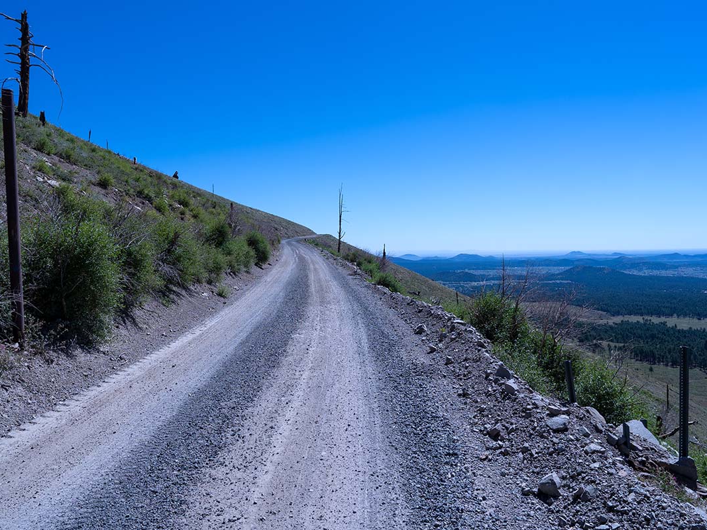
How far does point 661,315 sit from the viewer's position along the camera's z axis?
7759 centimetres

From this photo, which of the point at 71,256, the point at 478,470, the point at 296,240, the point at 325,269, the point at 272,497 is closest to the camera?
the point at 272,497

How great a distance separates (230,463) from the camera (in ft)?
14.3

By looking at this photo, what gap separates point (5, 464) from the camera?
159 inches

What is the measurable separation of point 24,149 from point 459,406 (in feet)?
64.4

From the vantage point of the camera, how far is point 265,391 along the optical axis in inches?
261

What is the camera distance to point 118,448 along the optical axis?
4538 mm

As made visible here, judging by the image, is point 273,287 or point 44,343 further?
point 273,287

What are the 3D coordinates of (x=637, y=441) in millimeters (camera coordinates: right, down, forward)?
(3876, 2425, 5558)

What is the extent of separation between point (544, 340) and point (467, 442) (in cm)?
756

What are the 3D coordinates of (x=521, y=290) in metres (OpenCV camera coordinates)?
(5.16, 0.79, 12.32)

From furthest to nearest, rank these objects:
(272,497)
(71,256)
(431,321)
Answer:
(431,321) → (71,256) → (272,497)

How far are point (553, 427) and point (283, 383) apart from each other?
14.0 ft

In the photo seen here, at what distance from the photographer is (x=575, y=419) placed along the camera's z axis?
18.0 feet

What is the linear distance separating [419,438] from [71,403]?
506 centimetres

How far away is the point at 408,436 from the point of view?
5.24 m

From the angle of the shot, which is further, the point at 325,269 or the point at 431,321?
the point at 325,269

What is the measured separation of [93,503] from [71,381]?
3583 millimetres

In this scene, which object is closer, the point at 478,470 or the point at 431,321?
the point at 478,470

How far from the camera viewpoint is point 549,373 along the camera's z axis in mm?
10673

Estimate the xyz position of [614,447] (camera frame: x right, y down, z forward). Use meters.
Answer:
(3.22, 2.26, 5.01)

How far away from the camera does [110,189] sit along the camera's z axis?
18.8 m

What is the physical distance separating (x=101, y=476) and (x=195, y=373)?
341 centimetres
